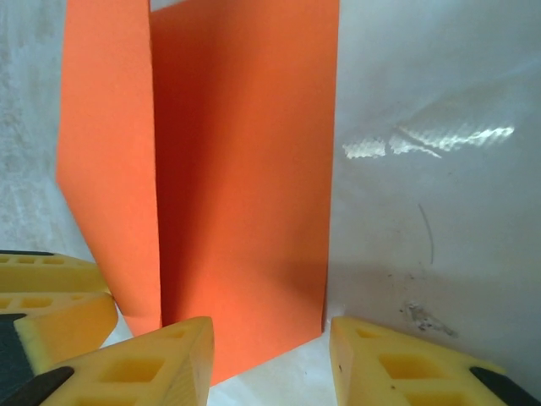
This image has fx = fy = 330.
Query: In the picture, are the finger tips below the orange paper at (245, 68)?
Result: yes
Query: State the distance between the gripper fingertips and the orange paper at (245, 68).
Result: 7.7 cm
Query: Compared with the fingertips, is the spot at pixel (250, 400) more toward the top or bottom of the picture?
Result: bottom
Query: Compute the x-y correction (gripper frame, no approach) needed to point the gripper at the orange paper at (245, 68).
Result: left 0.8 cm, up 6.7 cm
